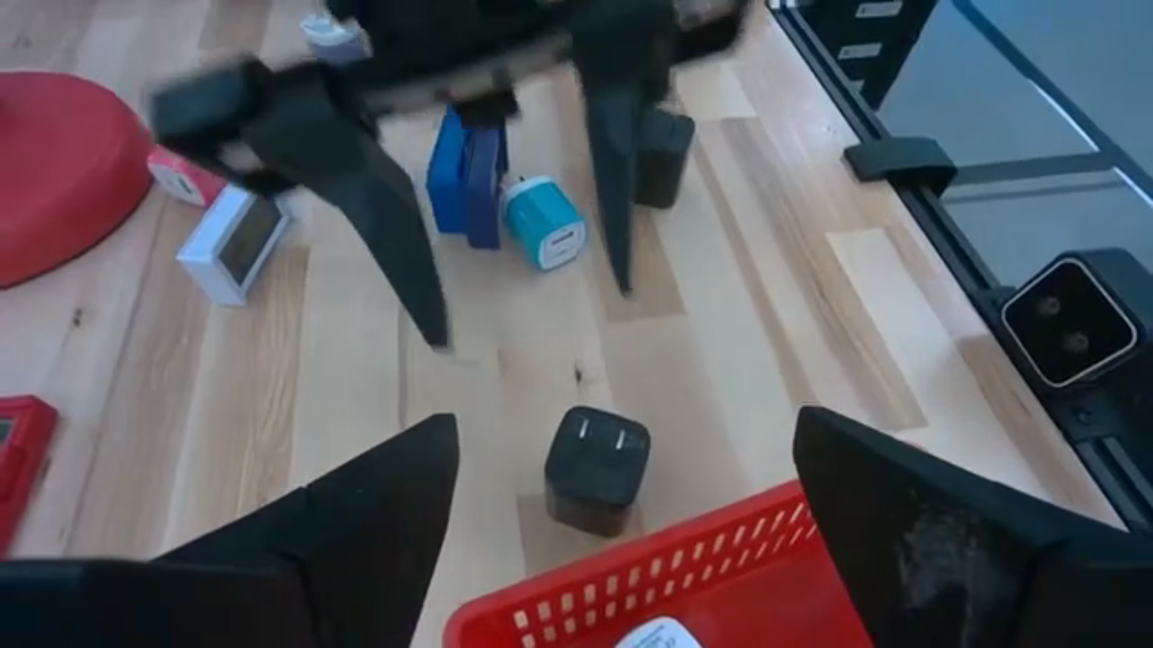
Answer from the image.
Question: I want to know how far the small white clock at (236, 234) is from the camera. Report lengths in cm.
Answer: 26.2 cm.

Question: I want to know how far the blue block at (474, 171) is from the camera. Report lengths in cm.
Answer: 28.0 cm.

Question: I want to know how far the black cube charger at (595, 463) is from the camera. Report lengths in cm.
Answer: 19.4 cm.

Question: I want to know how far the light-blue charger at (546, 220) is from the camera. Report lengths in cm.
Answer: 27.1 cm.

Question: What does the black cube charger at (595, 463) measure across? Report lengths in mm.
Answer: 32 mm.

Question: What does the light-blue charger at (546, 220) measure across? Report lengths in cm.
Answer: 3.3 cm.

